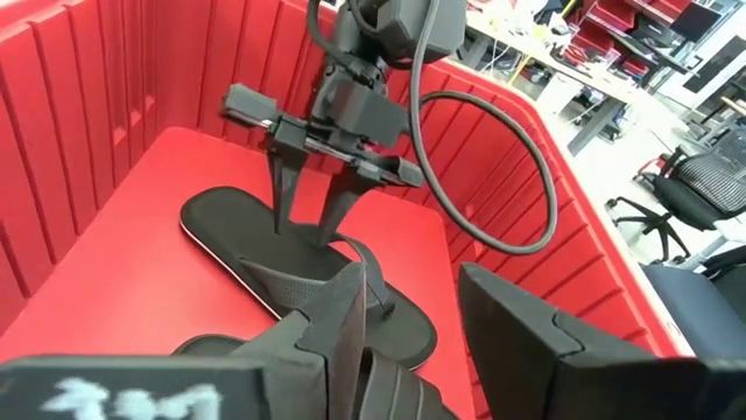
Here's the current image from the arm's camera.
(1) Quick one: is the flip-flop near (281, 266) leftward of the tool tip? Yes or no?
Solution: Yes
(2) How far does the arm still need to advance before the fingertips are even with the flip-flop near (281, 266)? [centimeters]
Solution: 23.3 cm
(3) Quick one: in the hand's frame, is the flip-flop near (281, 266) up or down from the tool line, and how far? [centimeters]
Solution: Down by 12.6 cm
